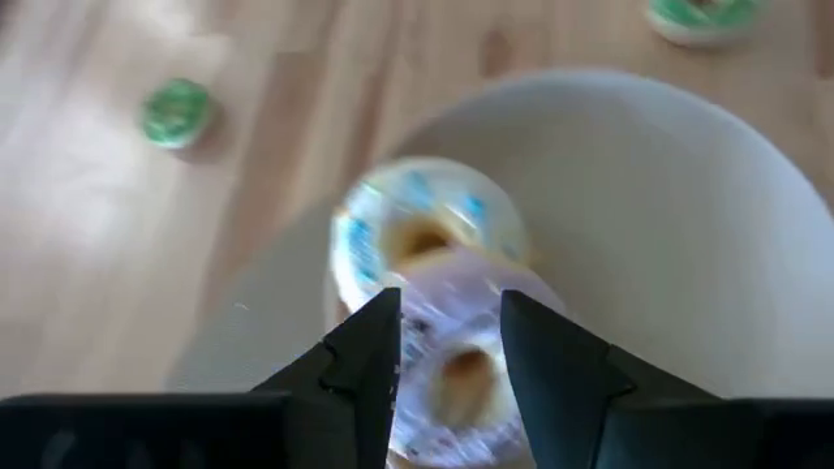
### Always grabbing the rightmost remaining item in view, which of the mini green donut located at column 177, row 111 or the cream-white donut located at column 424, row 203 gets picked second?
the mini green donut

### Reading this image like a line of Arabic text, which would you reach first, the mini green donut located at column 177, row 111 or the cream-white donut located at column 424, row 203?
the cream-white donut

### With a gradient filter shading the upper part of the frame, which of the cream-white donut located at column 424, row 203 or the mini green donut located at column 177, row 111 receives heavier shading?
the mini green donut

